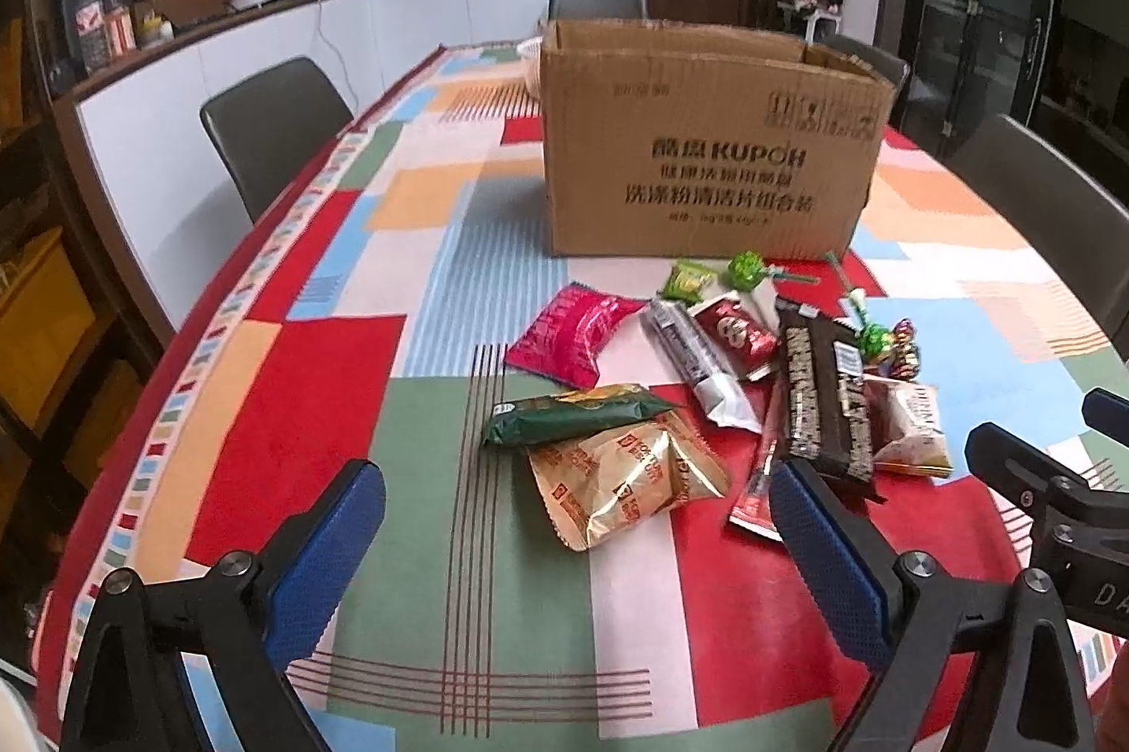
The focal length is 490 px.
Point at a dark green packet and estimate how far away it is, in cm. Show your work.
Pixel: (573, 414)
Endpoints: (482, 430), (669, 402)
Span in the image = sqrt((669 - 482)^2 + (430 - 402)^2) = 189 px
True span ≈ 8.1 cm
Distance = focal length * true span / span in the image = 490 * 8.1 / 189 = 21.0 cm
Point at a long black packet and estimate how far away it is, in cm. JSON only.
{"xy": [826, 399], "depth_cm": 21.5}
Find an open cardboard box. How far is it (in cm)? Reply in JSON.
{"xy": [708, 147], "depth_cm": 28.1}
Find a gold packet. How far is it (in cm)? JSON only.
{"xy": [621, 485], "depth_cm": 17.7}
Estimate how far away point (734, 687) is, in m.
0.143
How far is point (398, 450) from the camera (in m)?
0.231
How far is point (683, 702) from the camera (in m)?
0.141
